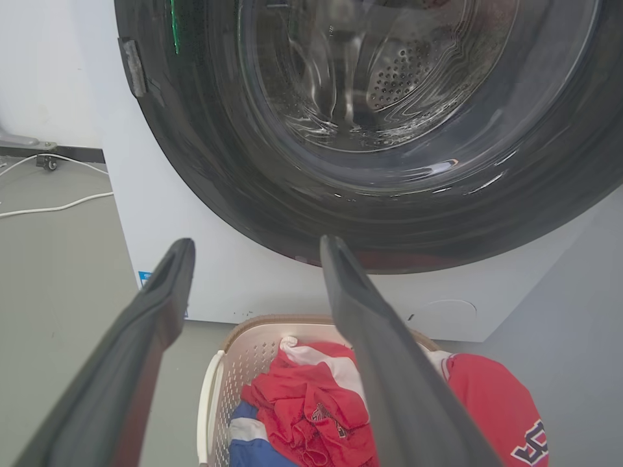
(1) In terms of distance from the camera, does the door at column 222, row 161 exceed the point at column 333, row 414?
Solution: no
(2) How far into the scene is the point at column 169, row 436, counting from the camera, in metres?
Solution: approx. 0.426 m
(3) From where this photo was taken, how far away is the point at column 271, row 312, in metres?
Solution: approx. 0.528 m
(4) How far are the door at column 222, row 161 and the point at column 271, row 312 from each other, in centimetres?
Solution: approx. 29.8 cm
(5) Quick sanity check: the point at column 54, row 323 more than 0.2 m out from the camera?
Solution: yes
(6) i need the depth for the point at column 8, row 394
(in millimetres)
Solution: approx. 424 mm
